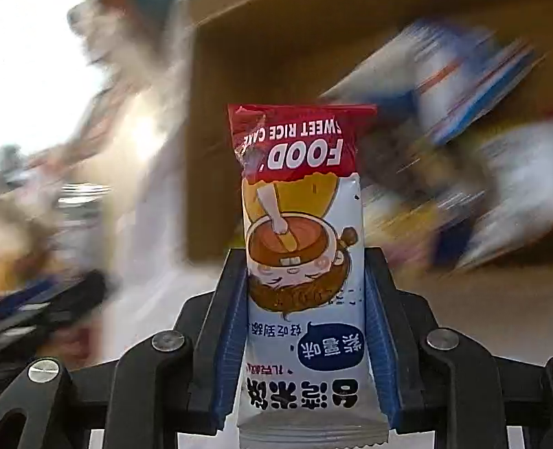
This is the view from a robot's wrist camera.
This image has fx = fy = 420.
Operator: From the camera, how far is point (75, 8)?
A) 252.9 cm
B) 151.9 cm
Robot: A)
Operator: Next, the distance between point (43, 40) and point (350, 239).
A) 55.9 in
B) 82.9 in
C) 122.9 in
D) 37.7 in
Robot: C)
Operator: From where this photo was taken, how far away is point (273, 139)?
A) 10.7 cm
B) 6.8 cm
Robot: A)
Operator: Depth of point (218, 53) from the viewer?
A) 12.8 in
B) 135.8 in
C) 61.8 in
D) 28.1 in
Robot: A)
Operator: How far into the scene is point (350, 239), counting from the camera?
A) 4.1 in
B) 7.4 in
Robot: A)
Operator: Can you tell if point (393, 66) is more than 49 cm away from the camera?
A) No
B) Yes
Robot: A)
